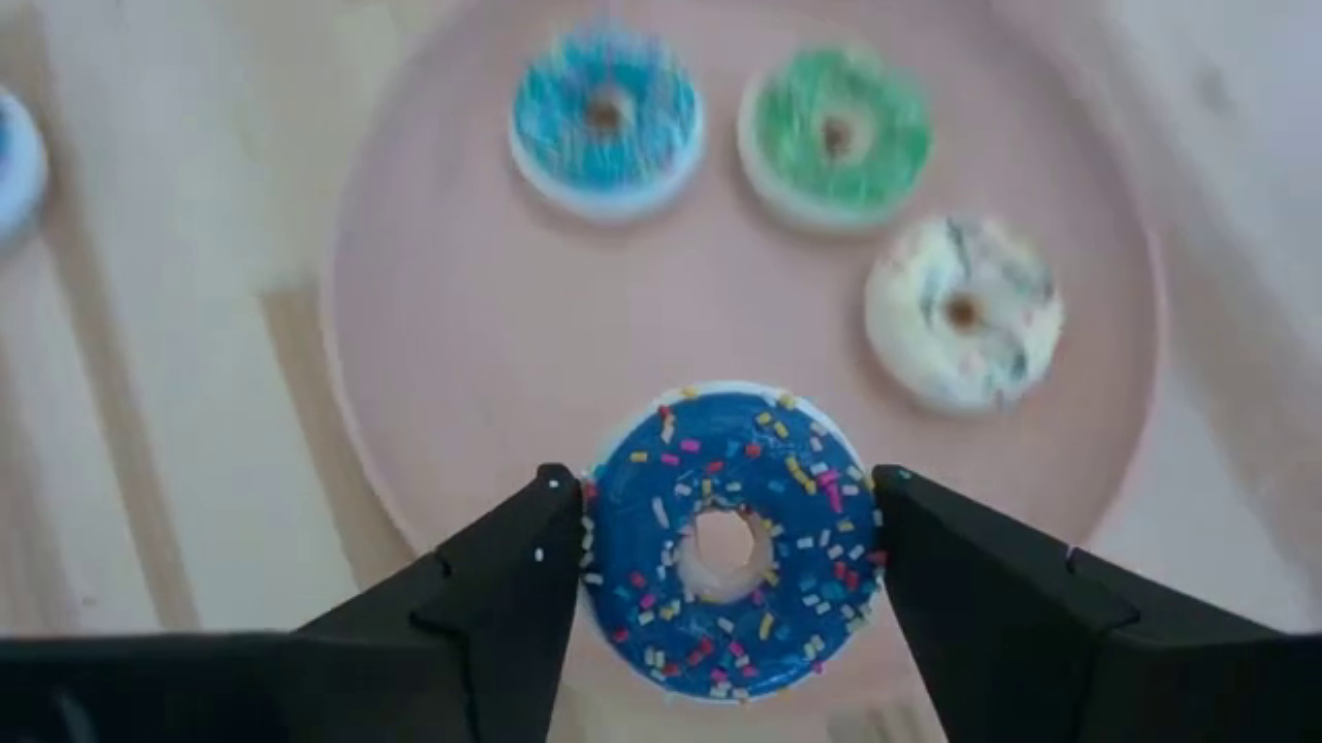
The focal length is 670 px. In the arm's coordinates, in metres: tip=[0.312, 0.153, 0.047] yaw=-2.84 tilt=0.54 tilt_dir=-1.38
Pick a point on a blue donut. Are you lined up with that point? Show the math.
Blue donut: pixel (740, 453)
Spot straight below the gripper: (727, 491)
Error right in the image ≈ 0.001 m
Error up in the image ≈ 0.006 m
Image right, in the arm's axes = (cos(yaw), sin(yaw)) = (cos(-2.84), sin(-2.84)) = (-0.955, -0.297)
Image up, in the arm's axes = (-sin(yaw), cos(yaw)) = (0.297, -0.955)
Move = error right * image right + error up * image up = 0.001 * (-0.955, -0.297) + 0.006 * (0.297, -0.955) = (0.001, -0.006) m
New position = tip + move = (0.312, 0.153) + (0.001, -0.006) = (0.313, 0.147) m
Length of the move = sqrt(0.001^2 + (-0.006)^2) = 0.006 m
Lined up (within 0.02 m)? 0.006 < 0.02, so yes
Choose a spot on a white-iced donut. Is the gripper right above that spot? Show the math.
White-iced donut: pixel (965, 308)
Spot straight below the gripper: (727, 491)
Error right in the image ≈ 0.065 m
Error up in the image ≈ 0.044 m
Image right, in the arm's axes = (cos(yaw), sin(yaw)) = (cos(-2.84), sin(-2.84)) = (-0.955, -0.297)
Image up, in the arm's axes = (-sin(yaw), cos(yaw)) = (0.297, -0.955)
Move = error right * image right + error up * image up = 0.065 * (-0.955, -0.297) + 0.044 * (0.297, -0.955) = (-0.049, -0.061) m
New position = tip + move = (0.312, 0.153) + (-0.049, -0.061) = (0.263, 0.092) m
Length of the move = sqrt((-0.049)^2 + (-0.061)^2) = 0.078 m
Lined up (within 0.02 m)? 0.078 >= 0.02, so no
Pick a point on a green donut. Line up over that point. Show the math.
Green donut: pixel (841, 131)
Spot straight below the gripper: (727, 491)
Error right in the image ≈ 0.037 m
Error up in the image ≈ 0.090 m
Image right, in the arm's axes = (cos(yaw), sin(yaw)) = (cos(-2.84), sin(-2.84)) = (-0.955, -0.297)
Image up, in the arm's axes = (-sin(yaw), cos(yaw)) = (0.297, -0.955)
Move = error right * image right + error up * image up = 0.037 * (-0.955, -0.297) + 0.090 * (0.297, -0.955) = (-0.009, -0.097) m
New position = tip + move = (0.312, 0.153) + (-0.009, -0.097) = (0.303, 0.056) m
Length of the move = sqrt((-0.009)^2 + (-0.097)^2) = 0.097 m
Lined up already (within 0.02 m)? 0.097 >= 0.02, so no
